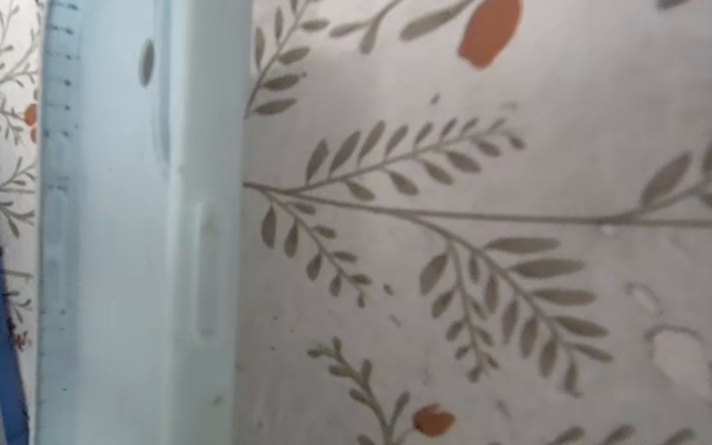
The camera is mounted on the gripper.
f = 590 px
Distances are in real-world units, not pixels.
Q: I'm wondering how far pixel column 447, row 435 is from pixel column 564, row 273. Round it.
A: Approximately 3 centimetres.
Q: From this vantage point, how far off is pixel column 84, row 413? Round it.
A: The camera is 12 centimetres from pixel column 84, row 413.
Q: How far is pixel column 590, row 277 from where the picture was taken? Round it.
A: Close to 10 centimetres.
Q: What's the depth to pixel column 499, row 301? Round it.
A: About 10 centimetres.
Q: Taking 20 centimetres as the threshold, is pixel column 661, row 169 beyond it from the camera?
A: No.
